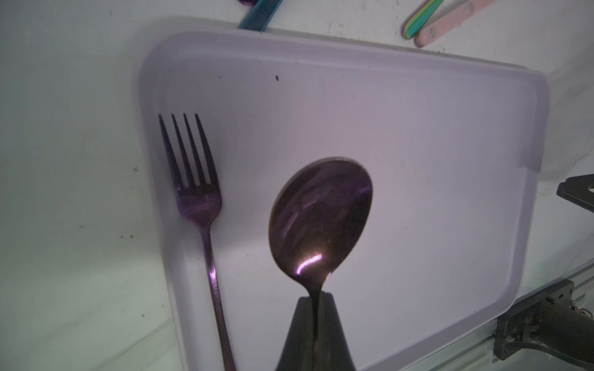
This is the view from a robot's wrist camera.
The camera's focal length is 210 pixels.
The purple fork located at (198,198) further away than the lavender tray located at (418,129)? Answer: nope
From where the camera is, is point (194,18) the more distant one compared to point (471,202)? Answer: nope
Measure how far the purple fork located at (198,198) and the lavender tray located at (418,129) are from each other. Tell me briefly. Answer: Just about 0.182 m.
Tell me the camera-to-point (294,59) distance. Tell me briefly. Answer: About 0.136 m from the camera.
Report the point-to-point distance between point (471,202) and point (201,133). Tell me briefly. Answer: It's about 0.271 m.
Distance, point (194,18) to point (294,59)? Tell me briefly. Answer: About 0.059 m apart.
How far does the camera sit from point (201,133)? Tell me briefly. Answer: 0.122 m from the camera.
